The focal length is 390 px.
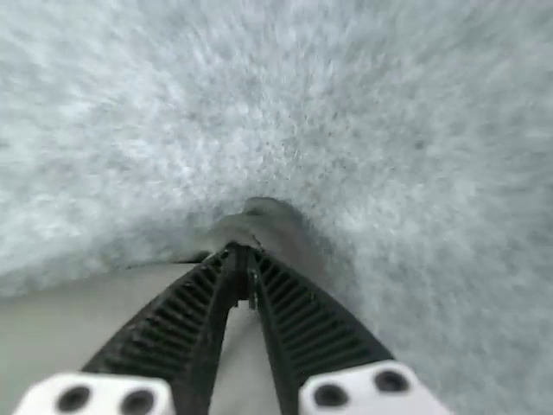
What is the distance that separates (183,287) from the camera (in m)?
0.106

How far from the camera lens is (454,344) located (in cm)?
16.5

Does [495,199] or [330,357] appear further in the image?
[495,199]

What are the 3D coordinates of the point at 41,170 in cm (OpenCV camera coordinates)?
(-8.2, -1.1, 14.1)

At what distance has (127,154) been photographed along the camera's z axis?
0.451 ft

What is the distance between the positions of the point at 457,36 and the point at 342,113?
0.041 metres

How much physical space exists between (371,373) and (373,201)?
0.245 ft

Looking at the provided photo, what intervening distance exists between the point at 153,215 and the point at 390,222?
88 millimetres

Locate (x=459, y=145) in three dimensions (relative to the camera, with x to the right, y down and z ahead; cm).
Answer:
(6.3, -1.9, 13.3)

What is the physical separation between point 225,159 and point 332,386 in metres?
0.085

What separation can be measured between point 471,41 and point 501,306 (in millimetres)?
103

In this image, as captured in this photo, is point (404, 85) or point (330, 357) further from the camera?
point (404, 85)

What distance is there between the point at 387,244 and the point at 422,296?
0.092 ft

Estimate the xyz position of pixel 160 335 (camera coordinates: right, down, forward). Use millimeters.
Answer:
(-26, 31, 91)

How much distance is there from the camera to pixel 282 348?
0.296ft

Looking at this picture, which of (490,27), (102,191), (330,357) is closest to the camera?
(330,357)

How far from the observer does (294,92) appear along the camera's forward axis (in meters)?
0.128

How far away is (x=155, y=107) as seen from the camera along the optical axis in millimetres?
131

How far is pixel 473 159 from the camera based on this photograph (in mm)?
135

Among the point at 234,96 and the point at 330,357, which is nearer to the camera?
the point at 330,357

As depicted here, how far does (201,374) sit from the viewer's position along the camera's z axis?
0.296ft

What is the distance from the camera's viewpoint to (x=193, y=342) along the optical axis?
0.298 ft

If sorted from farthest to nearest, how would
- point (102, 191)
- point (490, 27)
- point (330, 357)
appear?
point (102, 191) → point (490, 27) → point (330, 357)
